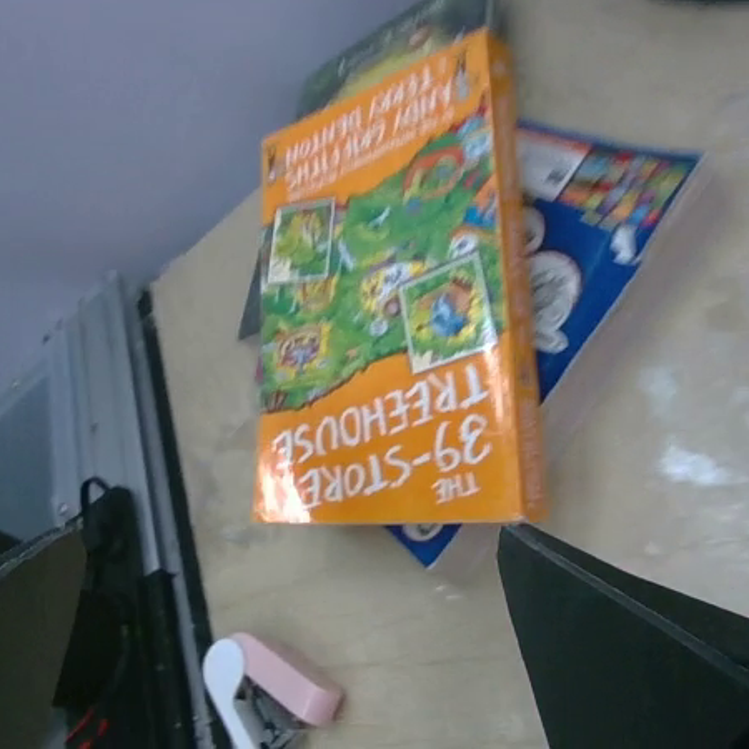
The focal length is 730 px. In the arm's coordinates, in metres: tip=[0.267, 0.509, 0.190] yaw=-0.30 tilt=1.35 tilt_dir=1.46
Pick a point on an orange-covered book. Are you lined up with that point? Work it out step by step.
Orange-covered book: pixel (400, 386)
Spot straight below the gripper: (607, 650)
Error right in the image ~ -0.040 m
Error up in the image ~ 0.099 m
Image right, in the arm's axes = (cos(yaw), sin(yaw)) = (cos(-0.30), sin(-0.30)) = (0.955, -0.296)
Image up, in the arm's axes = (-sin(yaw), cos(yaw)) = (0.296, 0.955)
Move = error right * image right + error up * image up = -0.040 * (0.955, -0.296) + 0.099 * (0.296, 0.955) = (-0.009, 0.106) m
New position = tip + move = (0.267, 0.509) + (-0.009, 0.106) = (0.258, 0.615) m
Distance to move = sqrt((-0.009)**2 + 0.106**2) = 0.106 m
Lined up (within 0.02 m)? 0.106 >= 0.02, so no
